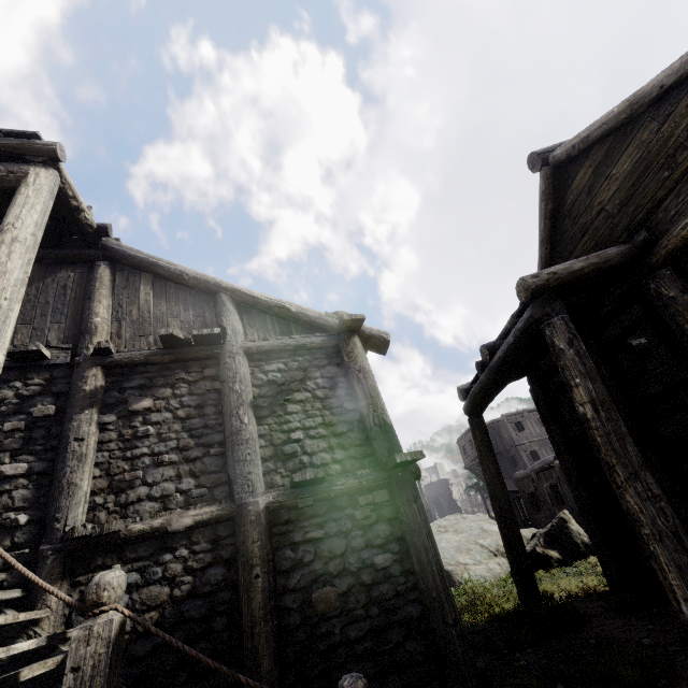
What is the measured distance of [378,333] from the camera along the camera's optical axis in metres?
7.47

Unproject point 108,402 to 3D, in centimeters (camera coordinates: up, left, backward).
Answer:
(-98, 394, -575)

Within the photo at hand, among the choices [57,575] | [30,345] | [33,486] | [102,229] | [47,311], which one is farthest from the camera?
[102,229]

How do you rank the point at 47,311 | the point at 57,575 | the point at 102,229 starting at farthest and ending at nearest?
the point at 102,229, the point at 47,311, the point at 57,575

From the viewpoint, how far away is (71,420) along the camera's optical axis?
5.36 m

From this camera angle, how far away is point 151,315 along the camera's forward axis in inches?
268

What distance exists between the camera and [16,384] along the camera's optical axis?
221 inches

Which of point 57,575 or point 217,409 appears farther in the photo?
point 217,409

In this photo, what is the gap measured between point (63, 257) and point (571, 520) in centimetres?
1618

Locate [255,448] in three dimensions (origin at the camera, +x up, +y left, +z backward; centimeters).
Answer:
(-171, 145, -561)

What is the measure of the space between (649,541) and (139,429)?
23.0ft

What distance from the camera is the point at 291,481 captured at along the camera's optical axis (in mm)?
5234

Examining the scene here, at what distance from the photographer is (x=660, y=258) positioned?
5.56 meters

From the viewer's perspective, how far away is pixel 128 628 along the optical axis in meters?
4.22

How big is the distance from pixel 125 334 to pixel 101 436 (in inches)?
78.2

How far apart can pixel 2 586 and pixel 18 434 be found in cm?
202

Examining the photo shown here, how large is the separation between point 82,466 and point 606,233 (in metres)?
9.86

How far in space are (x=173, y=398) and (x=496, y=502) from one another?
7.53 meters

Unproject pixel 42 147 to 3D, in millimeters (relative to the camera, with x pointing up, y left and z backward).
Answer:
(3077, 4729, -5395)

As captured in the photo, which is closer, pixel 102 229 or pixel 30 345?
pixel 30 345

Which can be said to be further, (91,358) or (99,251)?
(99,251)

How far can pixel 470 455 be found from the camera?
116 feet

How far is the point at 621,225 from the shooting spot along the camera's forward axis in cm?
630
